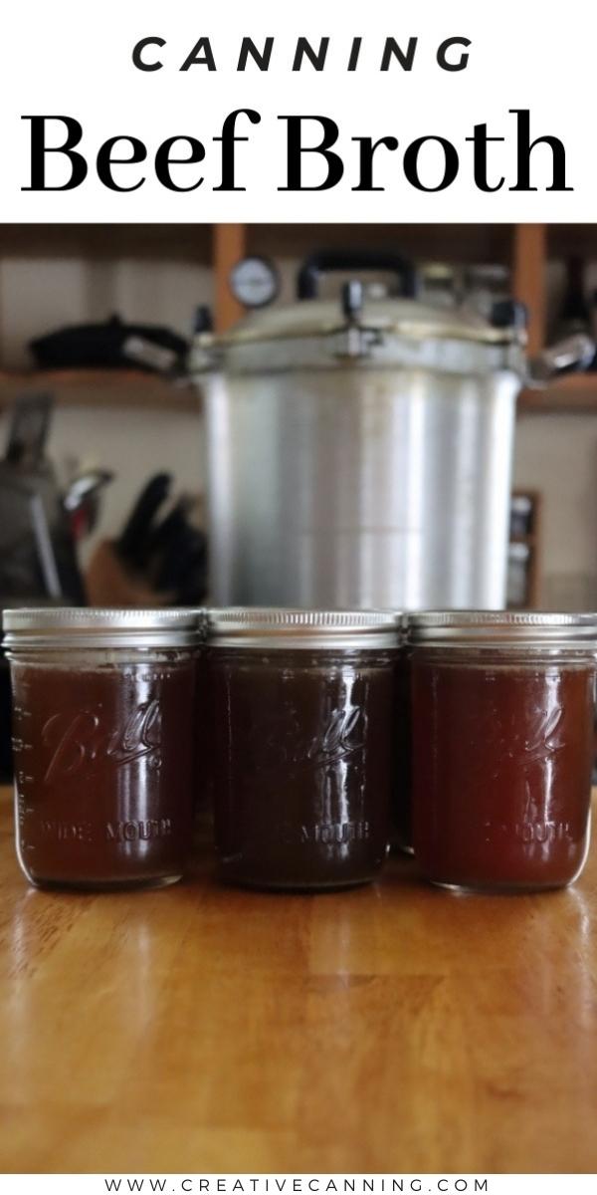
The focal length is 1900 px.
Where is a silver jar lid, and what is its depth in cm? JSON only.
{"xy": [302, 627], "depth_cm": 88.3}
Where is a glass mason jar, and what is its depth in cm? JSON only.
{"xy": [302, 743], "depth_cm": 87.8}
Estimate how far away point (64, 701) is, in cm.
88.1
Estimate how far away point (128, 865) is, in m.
0.879
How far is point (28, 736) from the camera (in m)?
0.887
